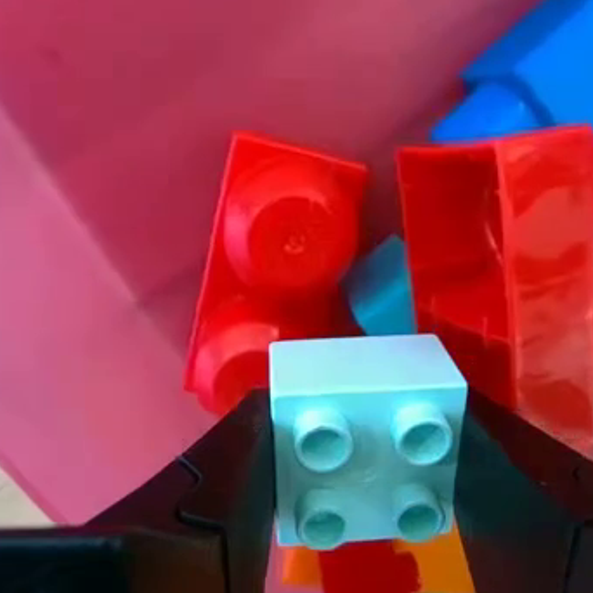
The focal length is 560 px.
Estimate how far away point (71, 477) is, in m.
0.168
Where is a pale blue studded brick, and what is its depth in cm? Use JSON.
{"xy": [370, 392], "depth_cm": 9.0}
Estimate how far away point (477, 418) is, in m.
0.089
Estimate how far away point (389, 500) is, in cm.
9.5
